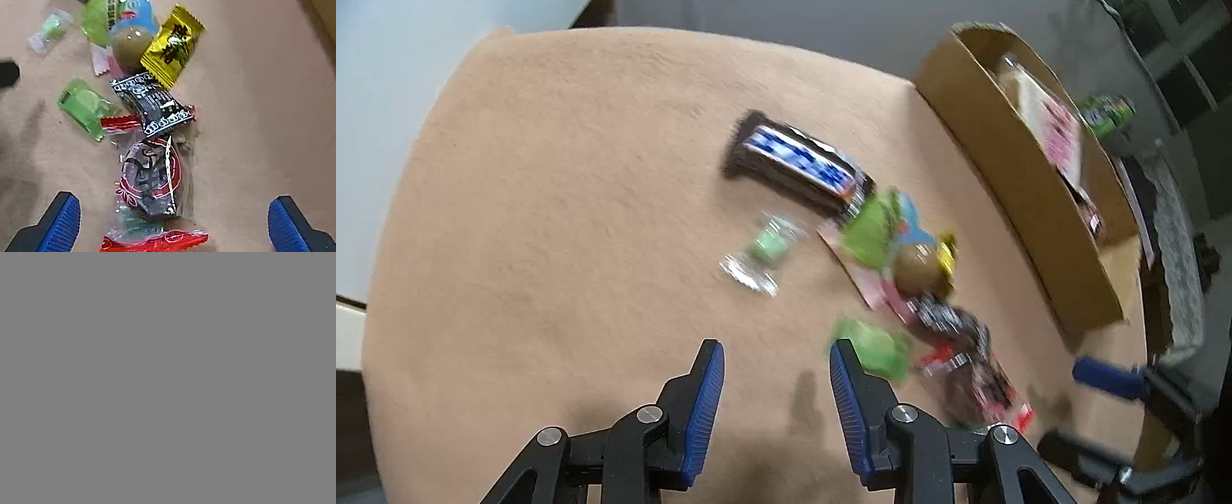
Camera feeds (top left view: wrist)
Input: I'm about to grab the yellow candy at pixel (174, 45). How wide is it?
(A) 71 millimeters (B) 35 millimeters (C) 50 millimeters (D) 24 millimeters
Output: D
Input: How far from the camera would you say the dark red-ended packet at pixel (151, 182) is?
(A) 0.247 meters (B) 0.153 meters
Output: B
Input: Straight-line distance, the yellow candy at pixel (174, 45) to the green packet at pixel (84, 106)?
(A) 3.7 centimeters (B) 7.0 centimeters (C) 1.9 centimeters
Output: B
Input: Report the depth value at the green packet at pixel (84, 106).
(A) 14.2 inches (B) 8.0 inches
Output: B
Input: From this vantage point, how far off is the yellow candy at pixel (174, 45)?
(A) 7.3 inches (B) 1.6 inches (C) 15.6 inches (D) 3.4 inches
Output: A
